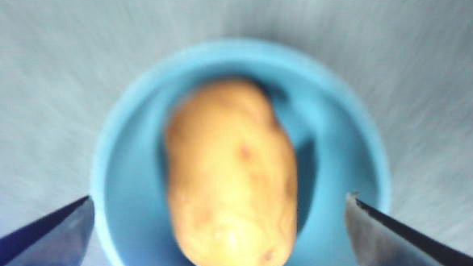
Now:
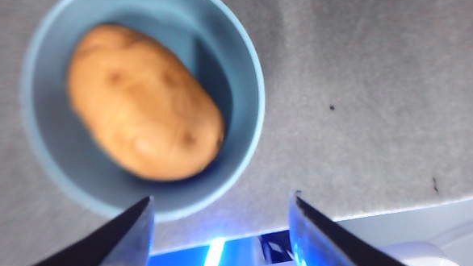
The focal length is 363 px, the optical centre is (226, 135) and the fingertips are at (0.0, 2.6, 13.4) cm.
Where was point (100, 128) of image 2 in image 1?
[191, 192]
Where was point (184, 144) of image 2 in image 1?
[264, 260]
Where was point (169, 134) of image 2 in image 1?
[261, 243]
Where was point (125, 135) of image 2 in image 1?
[216, 217]
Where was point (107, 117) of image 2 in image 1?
[212, 188]
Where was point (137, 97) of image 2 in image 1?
[256, 190]
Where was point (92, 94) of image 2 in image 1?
[211, 153]
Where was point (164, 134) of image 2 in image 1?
[256, 241]
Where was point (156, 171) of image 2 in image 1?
[213, 265]
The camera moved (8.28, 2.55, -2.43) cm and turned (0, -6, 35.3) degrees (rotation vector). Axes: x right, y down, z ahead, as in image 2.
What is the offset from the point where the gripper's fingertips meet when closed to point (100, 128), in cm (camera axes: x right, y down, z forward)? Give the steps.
In image 1: (191, 192)
Lens distortion: small
With the camera's turn undone = (191, 192) rotated by (0, 6, -35.3) degrees = (266, 190)
Disparity in x = 266 − 100 = 166 px
Pixels from centre = 266 − 226 = 40 px
Depth = (focal length × move right − pixels from centre × move ahead) / disparity = (363 × 8.28 − 40 × (-2.43)) / 166 = (3005.64 − (-97.2)) / 166 = 3102.84 / 166 = 18.7 cm
Right of the camera = (x − centre x) × depth / focal length = (100 − 226) × 18.7 / 363 = -6.5 cm
Down from the camera = (y − centre y) × depth / focal length = (128 − 135) × 18.7 / 363 = -0.4 cm
From the fingertips = (right, down, depth) − fingertips = (-6.5, -0.4, 18.7) − (0.0, 2.6, 13.4) = (-6.5, -3.0, 5.3) cm
If I closed now, would that point be between the fingertips? no
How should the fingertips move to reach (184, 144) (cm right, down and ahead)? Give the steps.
In image 1: (264, 260)
Lens distortion: small
With the camera's turn undone = (264, 260) rotated by (0, 6, -35.3) degrees = (368, 206)
Disparity in x = 368 − 184 = 184 px
Pixels from centre = 368 − 226 = 142 px
Depth = (focal length × move right − pixels from centre × move ahead) / disparity = (363 × 8.28 − 142 × (-2.43)) / 184 = (3005.64 − (-345.06)) / 184 = 3350.7 / 184 = 18.2 cm
Right of the camera = (x − centre x) × depth / focal length = (184 − 226) × 18.2 / 363 = -2.1 cm
Down from the camera = (y − centre y) × depth / focal length = (144 − 135) × 18.2 / 363 = 0.5 cm
From the fingertips = (right, down, depth) − fingertips = (-2.1, 0.5, 18.2) − (0.0, 2.6, 13.4) = (-2.1, -2.1, 4.8) cm
If I closed now, would that point be between the fingertips? no
